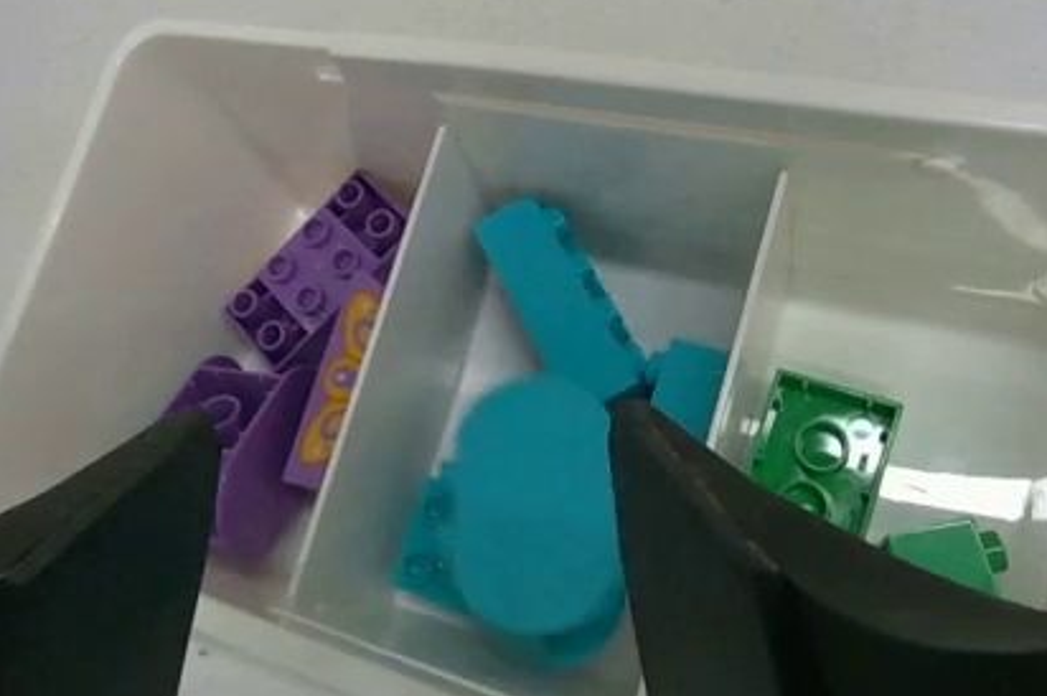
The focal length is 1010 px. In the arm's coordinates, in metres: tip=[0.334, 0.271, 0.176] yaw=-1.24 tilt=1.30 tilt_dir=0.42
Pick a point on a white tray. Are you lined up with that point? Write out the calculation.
White tray: pixel (115, 265)
Going straight down, the gripper lands at: (555, 527)
Gap right in the image ≈ -0.118 m
Gap up in the image ≈ 0.079 m
Image right, in the arm's axes = (cos(yaw), sin(yaw)) = (cos(-1.24), sin(-1.24)) = (0.325, -0.946)
Image up, in the arm's axes = (-sin(yaw), cos(yaw)) = (0.946, 0.325)
Move = gap right × image right + gap up × image up = -0.118 × (0.325, -0.946) + 0.079 × (0.946, 0.325) = (0.036, 0.137) m
Target = tip + move = (0.334, 0.271) + (0.036, 0.137) = (0.370, 0.408) m
Length of the move = √(0.036² + 0.137²) = 0.142 m
Lined up (within 0.02 m)? 0.142 ≥ 0.02, so no
